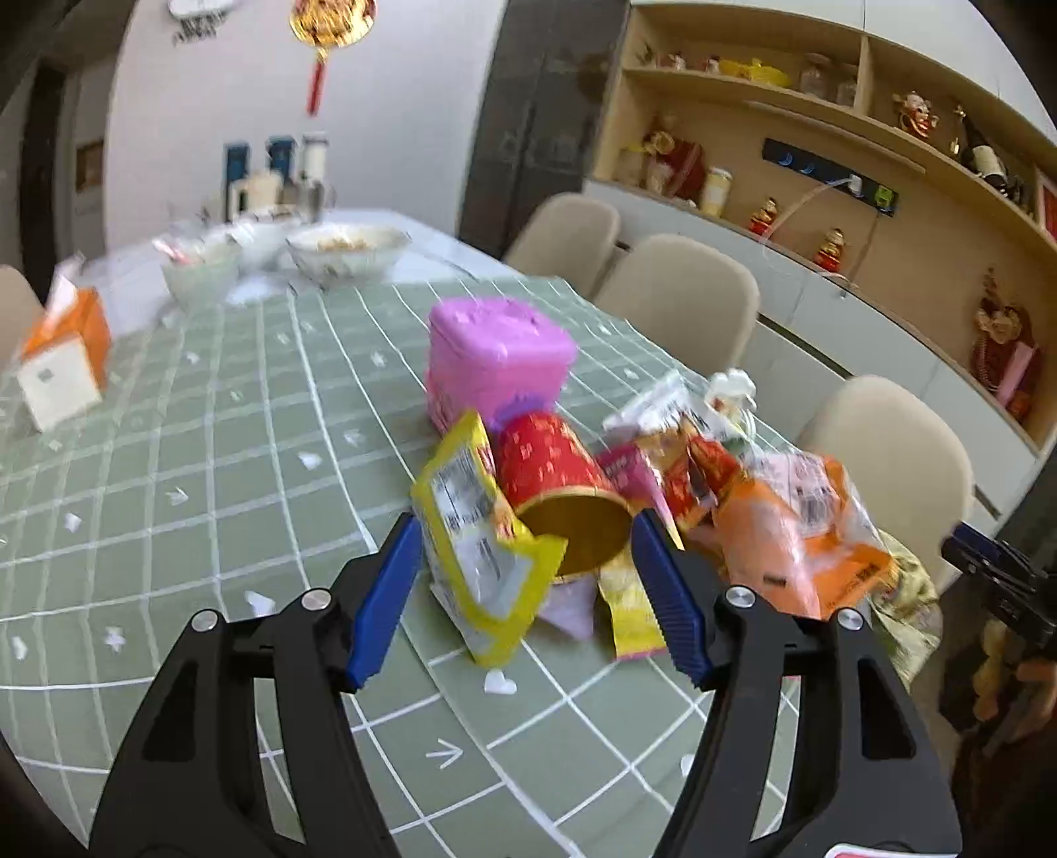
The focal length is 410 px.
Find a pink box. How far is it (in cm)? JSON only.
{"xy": [501, 358], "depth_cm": 22.3}
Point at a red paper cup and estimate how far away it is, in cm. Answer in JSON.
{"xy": [552, 484], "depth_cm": 19.0}
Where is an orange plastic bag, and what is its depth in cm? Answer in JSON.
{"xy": [794, 528], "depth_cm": 18.3}
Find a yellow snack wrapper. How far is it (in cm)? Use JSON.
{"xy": [493, 573], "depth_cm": 16.0}
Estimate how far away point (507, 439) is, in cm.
23.8
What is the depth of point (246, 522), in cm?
19.1
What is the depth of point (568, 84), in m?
1.178
